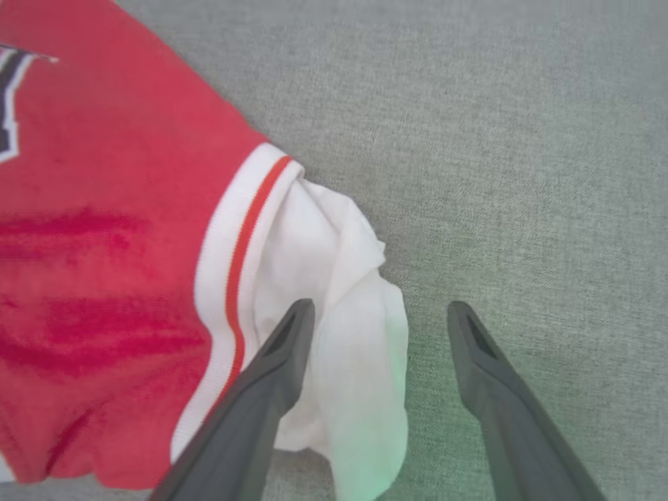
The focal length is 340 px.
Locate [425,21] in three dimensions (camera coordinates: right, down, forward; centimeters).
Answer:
(5.0, -12.5, 18.1)

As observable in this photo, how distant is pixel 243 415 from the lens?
0.226ft

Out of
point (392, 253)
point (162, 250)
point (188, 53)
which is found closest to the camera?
point (162, 250)

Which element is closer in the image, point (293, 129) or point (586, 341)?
point (586, 341)

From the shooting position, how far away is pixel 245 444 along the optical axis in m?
0.065

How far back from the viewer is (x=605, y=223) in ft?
0.454

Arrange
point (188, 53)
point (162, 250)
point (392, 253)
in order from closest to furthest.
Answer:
point (162, 250) → point (392, 253) → point (188, 53)

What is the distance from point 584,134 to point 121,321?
0.208 metres

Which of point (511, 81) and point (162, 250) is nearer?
point (162, 250)

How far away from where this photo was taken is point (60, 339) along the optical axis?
114mm

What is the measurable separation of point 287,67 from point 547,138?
0.132 metres

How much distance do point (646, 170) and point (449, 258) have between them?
11.0 centimetres

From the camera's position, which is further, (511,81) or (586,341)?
(511,81)

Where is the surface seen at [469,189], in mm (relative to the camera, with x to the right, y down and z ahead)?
(60, -27, 147)

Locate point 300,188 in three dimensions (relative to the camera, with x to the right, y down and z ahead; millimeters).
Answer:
(-11, -21, 121)

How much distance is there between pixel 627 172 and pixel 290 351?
172 mm

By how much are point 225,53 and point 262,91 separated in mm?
32

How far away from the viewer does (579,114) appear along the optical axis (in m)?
0.157

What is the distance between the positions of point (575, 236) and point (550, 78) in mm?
89

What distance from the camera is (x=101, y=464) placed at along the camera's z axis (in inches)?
4.44

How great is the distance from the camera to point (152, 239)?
117mm

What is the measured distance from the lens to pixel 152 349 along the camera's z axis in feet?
0.380

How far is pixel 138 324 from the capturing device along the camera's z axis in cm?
11.6
